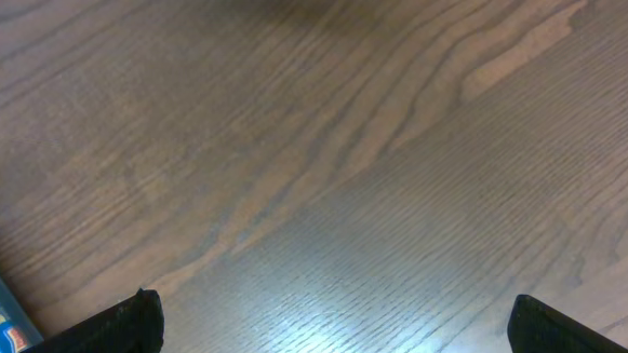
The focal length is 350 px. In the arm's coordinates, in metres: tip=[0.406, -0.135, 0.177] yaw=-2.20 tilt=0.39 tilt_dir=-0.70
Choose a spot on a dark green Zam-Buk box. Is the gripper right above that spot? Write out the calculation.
Dark green Zam-Buk box: at (15, 334)
Where the gripper would land: (330, 226)
Gap right in the picture ≈ -0.239 m
Gap up in the picture ≈ -0.081 m
Picture right, in the arm's axes = (cos(yaw), sin(yaw)) = (cos(-2.20), sin(-2.20)) = (-0.589, -0.808)
Picture up, in the arm's axes = (-sin(yaw), cos(yaw)) = (0.808, -0.589)
Move = gap right × picture right + gap up × picture up = -0.239 × (-0.589, -0.808) + (-0.081) × (0.808, -0.589) = (0.075, 0.241) m
Target = tip + move = (0.406, -0.135) + (0.075, 0.241) = (0.481, 0.106) m
Distance to move = √(0.075² + 0.241²) = 0.252 m
Lined up (within 0.02 m)? 0.252 ≥ 0.02, so no
